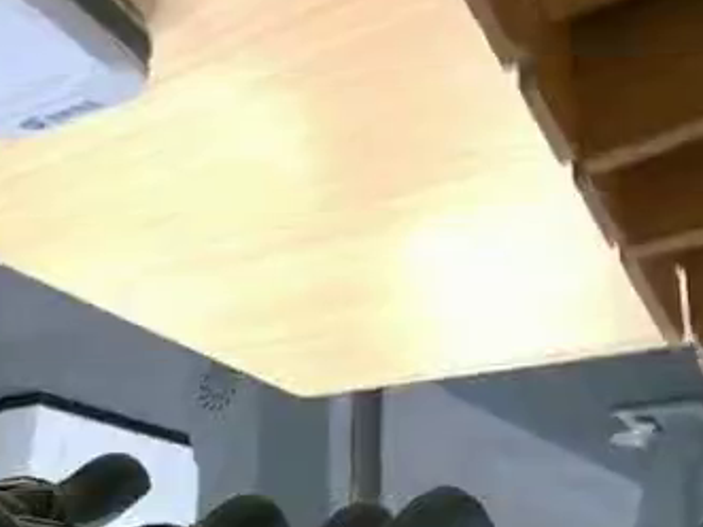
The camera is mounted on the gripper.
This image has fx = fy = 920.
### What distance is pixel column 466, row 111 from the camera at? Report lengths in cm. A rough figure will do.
39 cm.

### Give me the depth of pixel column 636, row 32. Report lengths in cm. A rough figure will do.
21 cm.

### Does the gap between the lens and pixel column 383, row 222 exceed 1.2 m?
Nope.

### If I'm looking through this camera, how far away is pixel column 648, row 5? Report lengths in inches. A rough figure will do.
8 in.

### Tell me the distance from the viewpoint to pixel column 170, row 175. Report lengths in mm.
440 mm.

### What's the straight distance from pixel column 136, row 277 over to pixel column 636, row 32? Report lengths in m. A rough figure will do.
0.40 m.

